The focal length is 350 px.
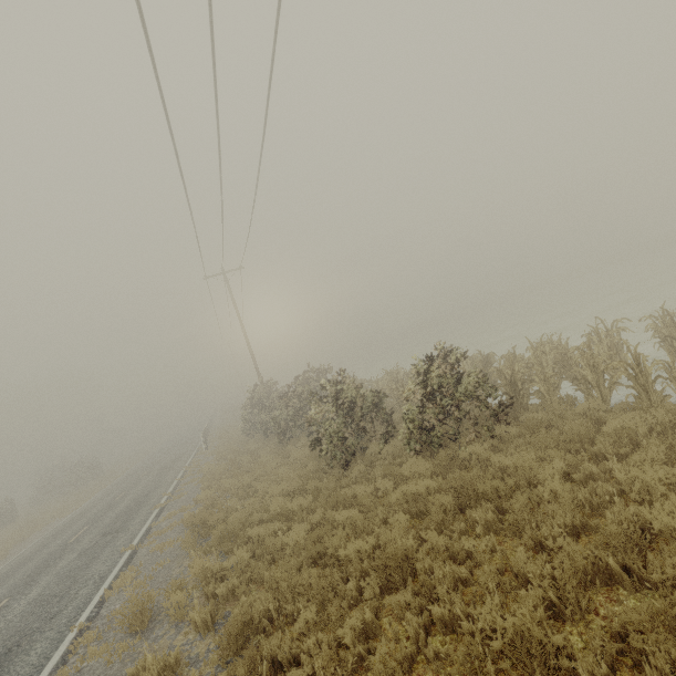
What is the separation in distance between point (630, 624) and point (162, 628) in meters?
7.38

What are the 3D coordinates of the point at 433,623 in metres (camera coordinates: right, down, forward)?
(1.26, 3.79, 4.63)

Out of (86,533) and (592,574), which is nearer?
(592,574)

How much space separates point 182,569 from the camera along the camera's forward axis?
342 inches

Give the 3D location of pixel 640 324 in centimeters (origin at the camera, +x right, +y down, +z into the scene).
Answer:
(1394, -57, 1647)

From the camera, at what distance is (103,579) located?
9.51 metres

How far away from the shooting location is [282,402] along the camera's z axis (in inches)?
711

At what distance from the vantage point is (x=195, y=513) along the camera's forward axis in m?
11.6

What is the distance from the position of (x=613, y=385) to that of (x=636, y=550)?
588cm

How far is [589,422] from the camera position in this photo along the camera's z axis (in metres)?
7.83

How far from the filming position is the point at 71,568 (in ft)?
36.8

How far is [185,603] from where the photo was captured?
7080 mm

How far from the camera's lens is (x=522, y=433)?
333 inches

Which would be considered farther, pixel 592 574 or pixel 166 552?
pixel 166 552

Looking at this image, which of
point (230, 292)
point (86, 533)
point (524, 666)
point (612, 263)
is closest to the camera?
point (524, 666)

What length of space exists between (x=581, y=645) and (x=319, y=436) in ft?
27.4

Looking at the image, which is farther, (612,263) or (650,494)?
(612,263)

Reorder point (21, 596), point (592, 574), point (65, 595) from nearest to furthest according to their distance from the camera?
point (592, 574)
point (65, 595)
point (21, 596)

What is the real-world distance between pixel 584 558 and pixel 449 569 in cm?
177

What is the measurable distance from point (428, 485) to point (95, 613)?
8118 mm

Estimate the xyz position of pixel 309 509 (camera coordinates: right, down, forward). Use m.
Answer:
(-0.75, 4.48, 9.12)
